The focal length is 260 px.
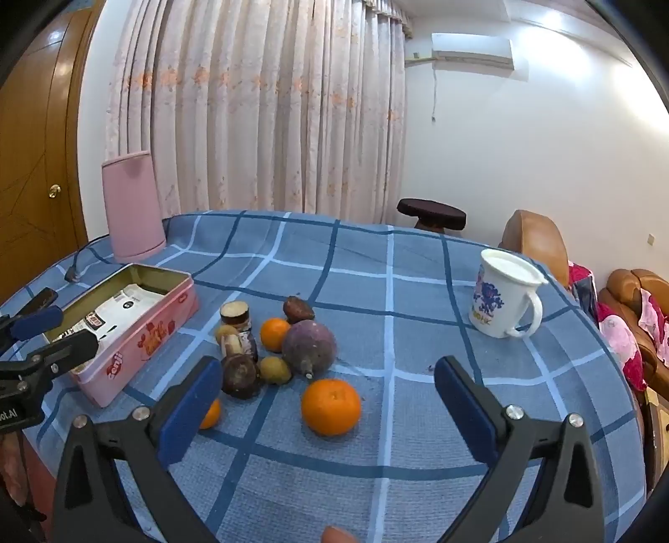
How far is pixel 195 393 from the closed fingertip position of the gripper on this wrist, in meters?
0.070

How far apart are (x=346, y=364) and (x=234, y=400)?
0.115 meters

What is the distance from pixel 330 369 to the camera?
0.242m

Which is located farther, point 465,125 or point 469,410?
point 465,125

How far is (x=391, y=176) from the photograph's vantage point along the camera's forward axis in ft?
7.499

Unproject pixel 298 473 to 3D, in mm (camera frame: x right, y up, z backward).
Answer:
(-20, -135, -147)

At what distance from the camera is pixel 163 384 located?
0.198m

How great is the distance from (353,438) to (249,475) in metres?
0.086

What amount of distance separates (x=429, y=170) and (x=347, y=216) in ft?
3.444

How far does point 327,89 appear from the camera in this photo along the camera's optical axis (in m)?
1.336

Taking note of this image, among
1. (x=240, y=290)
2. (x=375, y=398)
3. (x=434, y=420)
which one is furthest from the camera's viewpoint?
(x=240, y=290)

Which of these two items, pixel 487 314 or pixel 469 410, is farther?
pixel 487 314

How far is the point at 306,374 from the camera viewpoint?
0.197 m

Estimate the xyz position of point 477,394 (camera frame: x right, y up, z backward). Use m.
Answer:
(0.053, -0.038, -0.073)

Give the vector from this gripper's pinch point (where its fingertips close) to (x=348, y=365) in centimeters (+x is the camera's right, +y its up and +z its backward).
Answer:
(2.0, -4.3, -11.8)

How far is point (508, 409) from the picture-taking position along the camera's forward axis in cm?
6.1

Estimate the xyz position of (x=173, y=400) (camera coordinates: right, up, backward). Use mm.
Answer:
(-53, -39, -70)

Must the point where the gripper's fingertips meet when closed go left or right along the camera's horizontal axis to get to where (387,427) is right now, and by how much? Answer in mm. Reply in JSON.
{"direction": "right", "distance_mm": 48}

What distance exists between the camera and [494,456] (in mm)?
52

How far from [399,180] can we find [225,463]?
2.660 m

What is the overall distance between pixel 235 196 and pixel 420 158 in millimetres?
1900

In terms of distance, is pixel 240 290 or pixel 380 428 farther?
pixel 240 290

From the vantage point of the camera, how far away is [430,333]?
0.964 feet

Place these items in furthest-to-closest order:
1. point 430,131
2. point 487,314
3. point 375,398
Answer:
point 430,131
point 487,314
point 375,398

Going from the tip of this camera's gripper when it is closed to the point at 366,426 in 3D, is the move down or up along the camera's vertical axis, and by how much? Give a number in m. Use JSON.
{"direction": "down", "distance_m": 0.079}

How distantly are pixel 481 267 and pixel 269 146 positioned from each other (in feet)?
4.423

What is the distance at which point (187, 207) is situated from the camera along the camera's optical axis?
3.525 ft
